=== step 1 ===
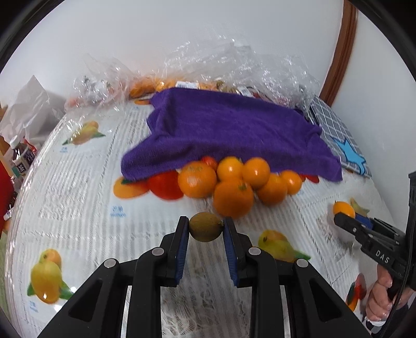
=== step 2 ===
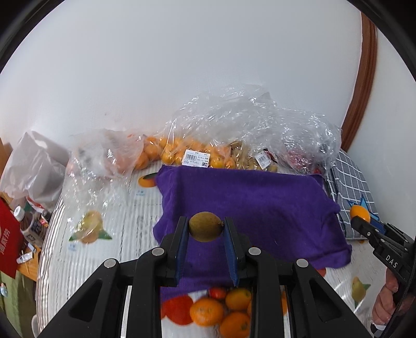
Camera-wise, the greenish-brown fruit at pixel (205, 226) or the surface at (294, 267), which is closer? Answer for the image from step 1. the surface at (294, 267)
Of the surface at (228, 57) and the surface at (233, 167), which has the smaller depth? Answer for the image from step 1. the surface at (233, 167)
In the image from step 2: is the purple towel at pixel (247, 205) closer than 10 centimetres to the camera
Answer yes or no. no
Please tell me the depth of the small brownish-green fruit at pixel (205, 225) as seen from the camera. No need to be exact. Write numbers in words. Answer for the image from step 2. eleven centimetres
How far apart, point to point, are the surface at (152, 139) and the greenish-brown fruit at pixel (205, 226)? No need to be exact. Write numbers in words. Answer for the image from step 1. twelve centimetres
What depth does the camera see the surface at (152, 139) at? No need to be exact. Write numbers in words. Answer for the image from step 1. seventeen centimetres
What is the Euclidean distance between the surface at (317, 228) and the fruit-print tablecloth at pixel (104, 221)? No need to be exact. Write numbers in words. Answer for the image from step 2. forty-one centimetres
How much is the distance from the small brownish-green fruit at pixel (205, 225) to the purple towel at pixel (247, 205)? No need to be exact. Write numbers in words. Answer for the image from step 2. twenty centimetres
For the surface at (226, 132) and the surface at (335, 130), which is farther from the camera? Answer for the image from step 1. the surface at (335, 130)
